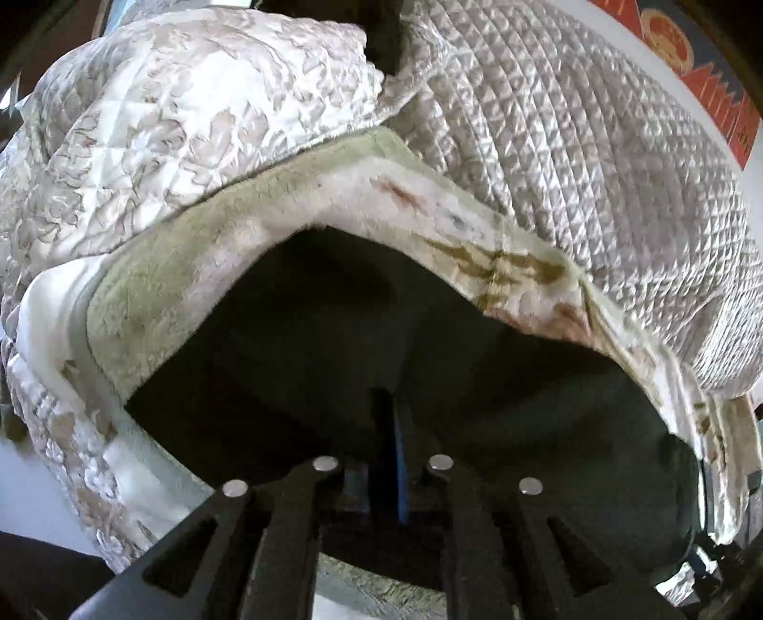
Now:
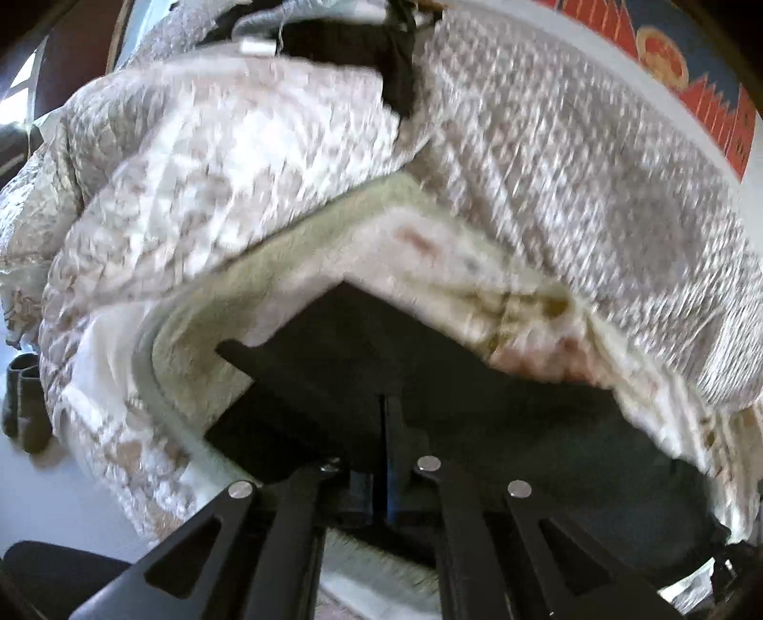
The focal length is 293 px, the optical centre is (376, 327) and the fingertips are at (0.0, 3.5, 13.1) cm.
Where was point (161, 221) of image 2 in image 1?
[114, 172]
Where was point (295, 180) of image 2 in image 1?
[260, 124]
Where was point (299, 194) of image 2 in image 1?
[265, 139]
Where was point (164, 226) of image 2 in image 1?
[116, 178]
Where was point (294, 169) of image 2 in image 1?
[259, 111]
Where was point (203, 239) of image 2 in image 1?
[156, 188]
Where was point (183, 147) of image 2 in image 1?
[137, 92]
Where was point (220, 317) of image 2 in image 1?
[163, 266]
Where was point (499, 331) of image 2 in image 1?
[488, 290]
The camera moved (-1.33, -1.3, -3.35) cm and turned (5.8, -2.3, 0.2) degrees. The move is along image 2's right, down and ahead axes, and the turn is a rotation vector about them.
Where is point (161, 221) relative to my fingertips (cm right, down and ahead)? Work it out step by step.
Match in image 1: (114, 172)
Lens distortion: too large to triangulate
Depth by eye ≈ 16.7 cm
Right of the camera ≈ -16.3 cm
Down from the camera ≈ -8.0 cm
From the fingertips = (right, down, depth) - fingertips = (-16.3, -8.0, 16.7) - (0.0, 3.5, 13.1) = (-16.3, -11.5, 3.6) cm
If I closed now, would that point be between the fingertips? no
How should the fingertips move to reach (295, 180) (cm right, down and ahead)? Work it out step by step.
Match in image 1: (260, 124)
Lens distortion: too large to triangulate
Depth by eye ≈ 23.6 cm
Right of the camera ≈ -7.4 cm
Down from the camera ≈ -13.3 cm
From the fingertips = (right, down, depth) - fingertips = (-7.4, -13.3, 23.6) - (0.0, 3.5, 13.1) = (-7.4, -16.8, 10.5) cm
If I closed now, would that point be between the fingertips? no
